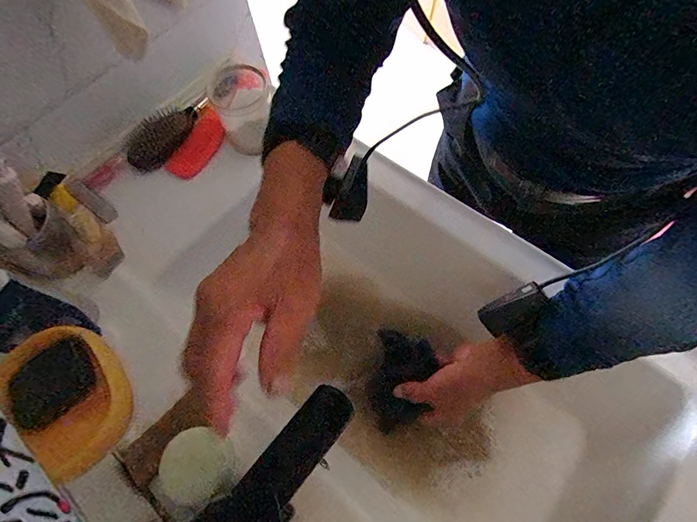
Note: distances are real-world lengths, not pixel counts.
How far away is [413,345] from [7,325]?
451 mm

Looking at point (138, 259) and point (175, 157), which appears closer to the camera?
point (138, 259)

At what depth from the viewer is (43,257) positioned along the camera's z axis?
444 mm

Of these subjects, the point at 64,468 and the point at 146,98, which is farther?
the point at 146,98

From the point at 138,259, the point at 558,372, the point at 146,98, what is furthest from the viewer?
the point at 146,98

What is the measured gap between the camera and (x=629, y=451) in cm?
42.0

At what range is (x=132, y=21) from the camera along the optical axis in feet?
1.497

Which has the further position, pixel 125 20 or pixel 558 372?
pixel 125 20

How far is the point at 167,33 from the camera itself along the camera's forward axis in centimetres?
51.6

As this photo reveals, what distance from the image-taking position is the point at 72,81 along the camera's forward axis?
1.551ft

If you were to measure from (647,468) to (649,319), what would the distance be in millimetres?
201

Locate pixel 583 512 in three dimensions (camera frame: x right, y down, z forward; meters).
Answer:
(0.265, 0.284, 0.409)

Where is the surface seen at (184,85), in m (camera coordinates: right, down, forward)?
(-0.268, -0.287, 0.595)

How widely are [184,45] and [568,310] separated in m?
0.629

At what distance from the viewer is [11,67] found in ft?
1.338

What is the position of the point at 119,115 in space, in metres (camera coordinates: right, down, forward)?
(-0.337, -0.214, 0.537)

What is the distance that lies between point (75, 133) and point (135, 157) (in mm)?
74

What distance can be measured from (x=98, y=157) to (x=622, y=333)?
2.270 ft

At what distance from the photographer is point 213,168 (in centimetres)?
55.4

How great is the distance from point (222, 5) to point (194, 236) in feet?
1.210

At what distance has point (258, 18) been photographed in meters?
0.629

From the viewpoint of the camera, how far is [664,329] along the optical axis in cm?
30.8

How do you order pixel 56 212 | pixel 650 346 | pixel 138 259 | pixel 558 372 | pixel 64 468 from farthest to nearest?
pixel 138 259
pixel 56 212
pixel 558 372
pixel 650 346
pixel 64 468
